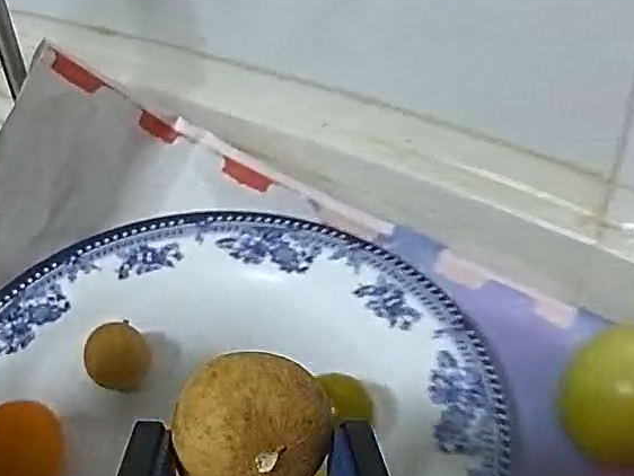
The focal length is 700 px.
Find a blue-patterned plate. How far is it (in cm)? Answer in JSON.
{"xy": [205, 284], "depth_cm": 29.1}
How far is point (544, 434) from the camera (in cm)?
22.5
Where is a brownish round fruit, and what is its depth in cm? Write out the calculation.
Position in the image: (249, 422)
Edges: (172, 431), (331, 431)
Span in pixels = 331 - 172 = 159 px
Real span ~ 2.6 cm
Distance from the camera = focal length * real span / span in pixels = 700 * 2.6 / 159 = 11.4 cm
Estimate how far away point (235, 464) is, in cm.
10.7
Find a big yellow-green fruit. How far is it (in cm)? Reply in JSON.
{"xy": [625, 386], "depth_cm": 19.6}
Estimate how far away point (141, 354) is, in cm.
25.3
